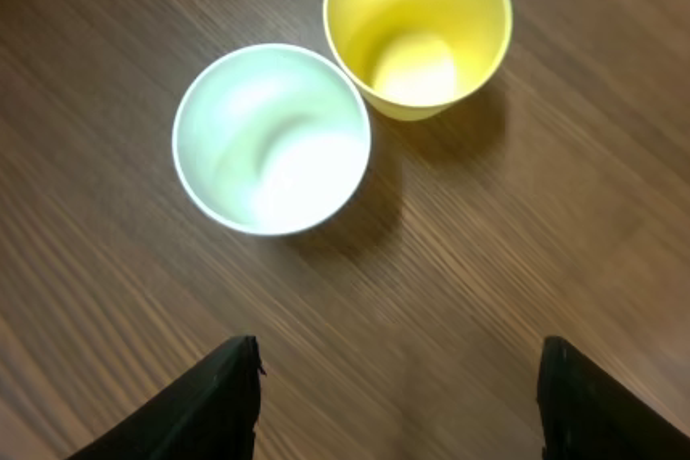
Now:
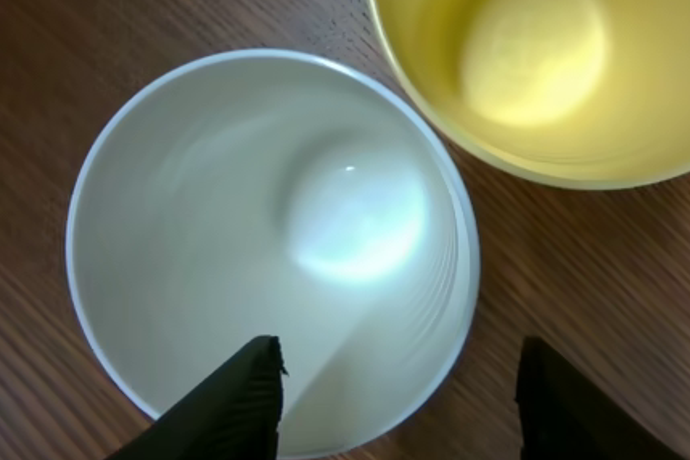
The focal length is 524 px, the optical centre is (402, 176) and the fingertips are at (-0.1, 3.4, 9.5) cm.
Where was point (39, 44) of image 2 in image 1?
[107, 55]
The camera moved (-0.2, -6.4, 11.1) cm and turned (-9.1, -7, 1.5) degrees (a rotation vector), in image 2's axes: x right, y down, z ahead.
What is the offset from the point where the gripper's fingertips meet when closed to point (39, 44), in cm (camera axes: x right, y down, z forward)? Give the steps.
Match in image 1: (107, 55)
Lens distortion: small
Corrected for the turn = (107, 55) rotated by (9.1, 7, -1.5) degrees = (171, -19)
Shift in x = 171 - 39 = 132 px
Pixels from centre = 171 - 402 = -231 px
Depth = (focal length * move right - pixels from centre * move ahead) / shift = (524 * (-0.2) - (-231) * 11.1) / 132 = (-104.8 - (-2564.1)) / 132 = 2459.3 / 132 = 18.6 cm
Right of the camera: about -13.1 cm
Down from the camera: about -4.8 cm
From the fingertips = (right, down, depth) - fingertips = (-13.1, -4.8, 18.6) - (-0.1, 3.4, 9.5) = (-13.0, -8.2, 9.1) cm
Between the fingers? no
